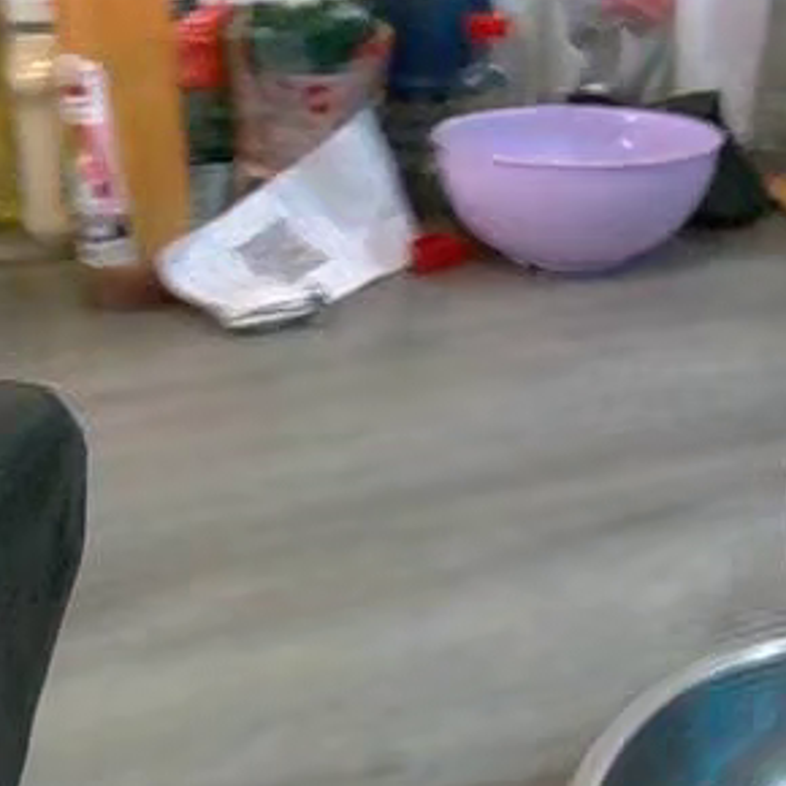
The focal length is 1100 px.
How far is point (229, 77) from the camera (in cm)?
51.6
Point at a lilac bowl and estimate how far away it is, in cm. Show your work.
Position in the image: (575, 188)
Endpoints: (448, 189), (706, 189)
Size in the image = 706 − 448 = 258 px
Physical size ≈ 11.9 cm
Depth = focal length × physical size ÷ size in the image = 1100 × 11.9 ÷ 258 = 50.7 cm
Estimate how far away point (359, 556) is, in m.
0.311
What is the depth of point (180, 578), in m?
0.302
